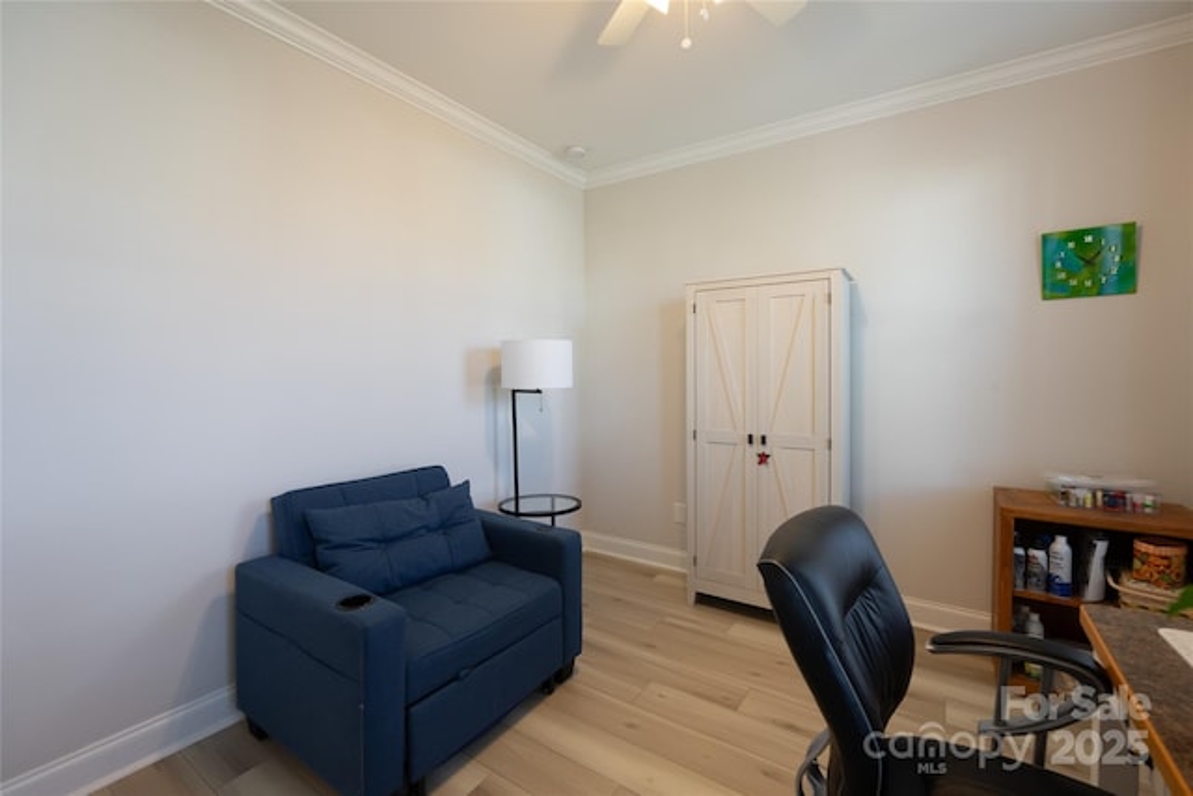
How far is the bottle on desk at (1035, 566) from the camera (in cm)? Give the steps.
Edge pixels: (1037, 545), (1035, 592)
True size ~ 20.2 cm
Size in the image = sqrt((1037 - 1035)**2 + (592 - 545)**2) = 47 px
Focal length ~ 510 px
Distance = focal length * true size / size in the image = 510 * 20.2 / 47 = 219.2 cm
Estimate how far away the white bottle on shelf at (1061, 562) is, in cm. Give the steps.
Edge pixels: (1059, 534), (1060, 597)
True size ~ 26.4 cm
Size in the image = sqrt((1060 - 1059)**2 + (597 - 534)**2) = 63 px
Distance = focal length * true size / size in the image = 510 * 26.4 / 63 = 213.7 cm
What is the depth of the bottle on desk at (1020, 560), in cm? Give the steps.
Edge pixels: (1019, 533), (1019, 590)
True size ~ 24.9 cm
Size in the image = 590 - 533 = 57 px
Distance = focal length * true size / size in the image = 510 * 24.9 / 57 = 222.8 cm
